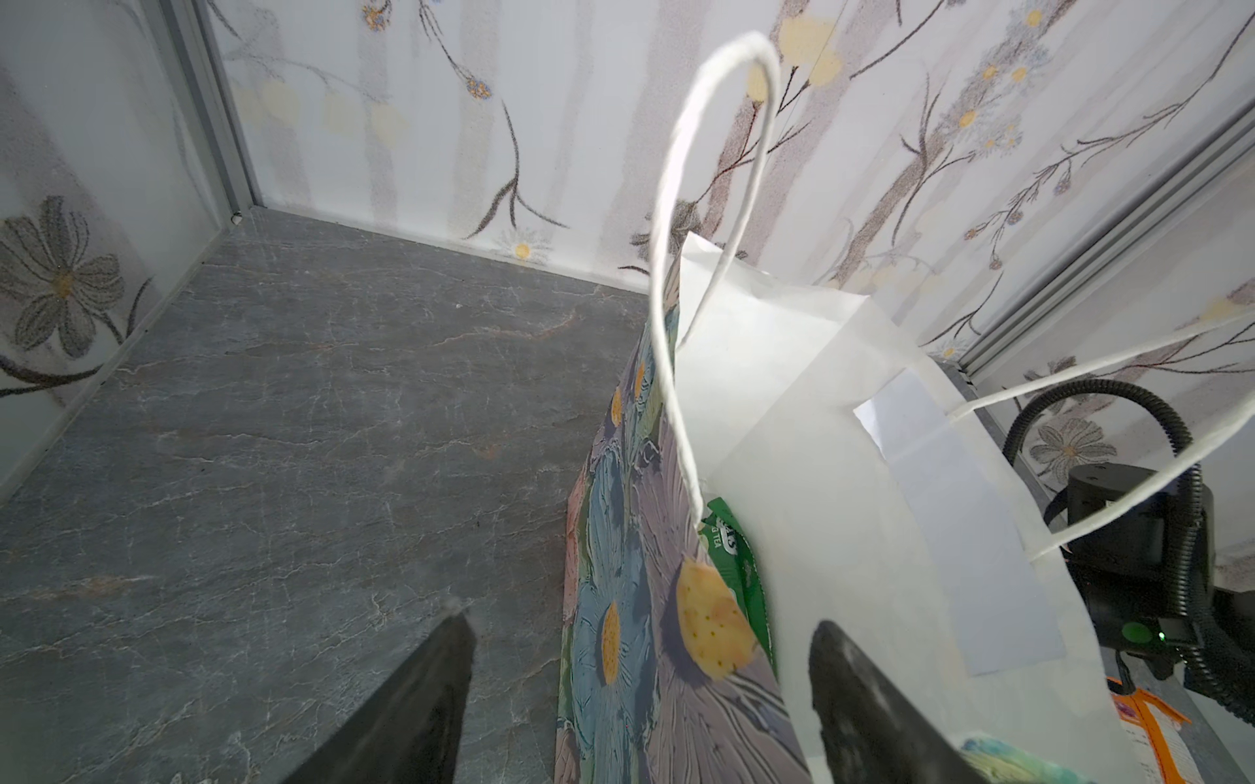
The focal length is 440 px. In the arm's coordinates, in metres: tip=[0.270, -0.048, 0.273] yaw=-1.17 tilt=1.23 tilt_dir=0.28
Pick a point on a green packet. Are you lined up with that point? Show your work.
Green packet: pixel (737, 564)
Where the gripper would land, going straight down: (497, 758)
Offset right in the picture ≈ 0.141 m
Offset up in the picture ≈ 0.101 m
Picture right, in the arm's axes = (cos(yaw), sin(yaw)) = (cos(-1.17), sin(-1.17)) = (0.390, -0.921)
Picture up, in the arm's axes = (-sin(yaw), cos(yaw)) = (0.921, 0.390)
Move = offset right × picture right + offset up × picture up = 0.141 × (0.390, -0.921) + 0.101 × (0.921, 0.390) = (0.148, -0.090) m
Goal = tip + move = (0.270, -0.048) + (0.148, -0.090) = (0.418, -0.138) m
Length of the move = √(0.148² + (-0.090)²) = 0.173 m
Lined up (within 0.02 m)? 0.173 ≥ 0.02, so no
